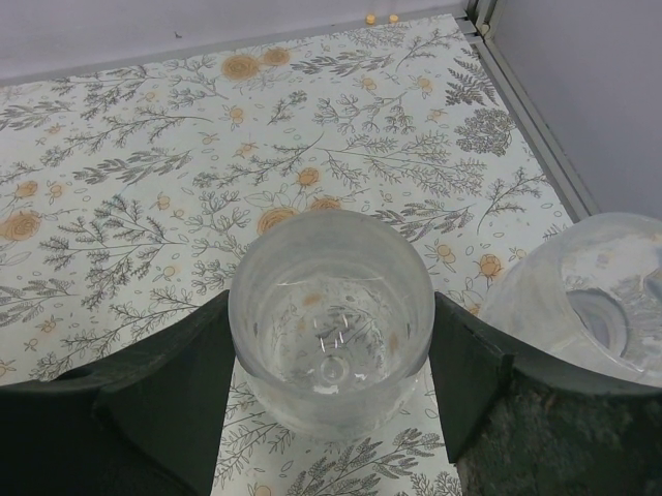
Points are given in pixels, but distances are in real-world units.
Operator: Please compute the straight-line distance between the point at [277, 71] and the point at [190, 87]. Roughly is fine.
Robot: Approx. 9 centimetres
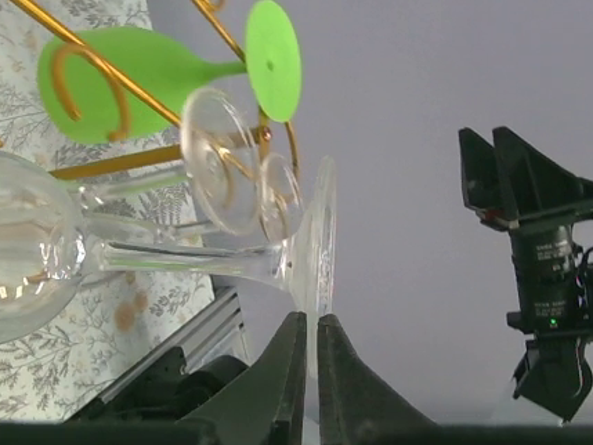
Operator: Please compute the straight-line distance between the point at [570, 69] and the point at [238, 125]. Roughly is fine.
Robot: Approx. 63 centimetres
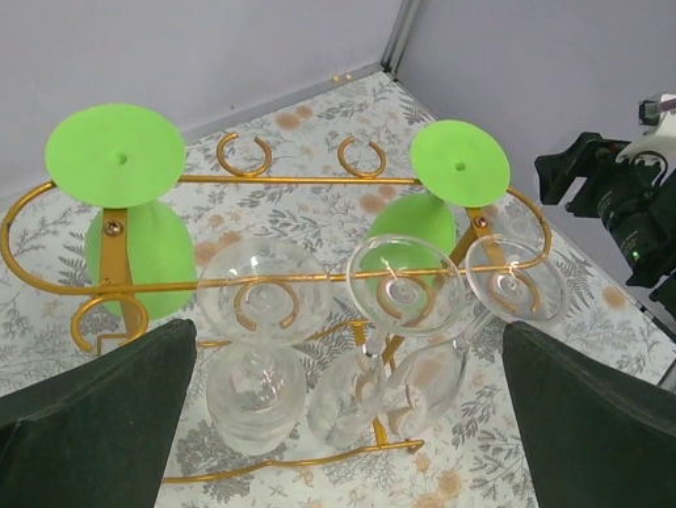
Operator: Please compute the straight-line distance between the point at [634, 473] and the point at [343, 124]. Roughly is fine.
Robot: Approx. 83 centimetres
